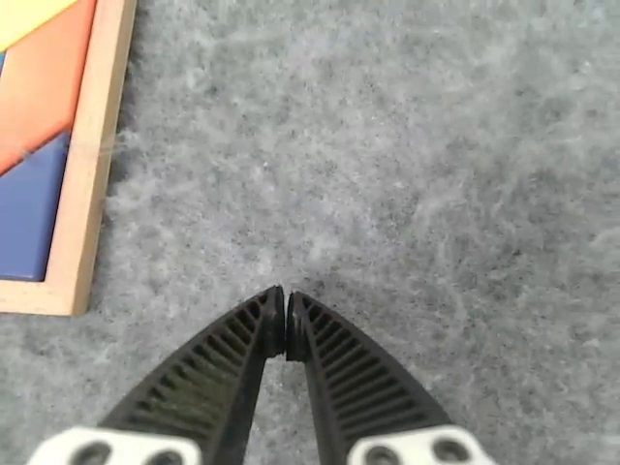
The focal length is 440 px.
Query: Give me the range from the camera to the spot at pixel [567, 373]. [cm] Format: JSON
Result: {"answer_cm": 14.2}
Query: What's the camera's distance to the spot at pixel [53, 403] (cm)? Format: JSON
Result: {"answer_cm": 13.2}
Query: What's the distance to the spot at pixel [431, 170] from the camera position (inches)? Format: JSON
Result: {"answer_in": 6.0}
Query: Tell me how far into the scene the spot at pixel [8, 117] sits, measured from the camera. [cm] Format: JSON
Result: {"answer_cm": 14.1}
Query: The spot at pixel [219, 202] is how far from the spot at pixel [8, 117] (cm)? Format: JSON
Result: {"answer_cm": 7.3}
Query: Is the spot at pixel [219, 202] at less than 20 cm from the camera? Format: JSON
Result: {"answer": true}
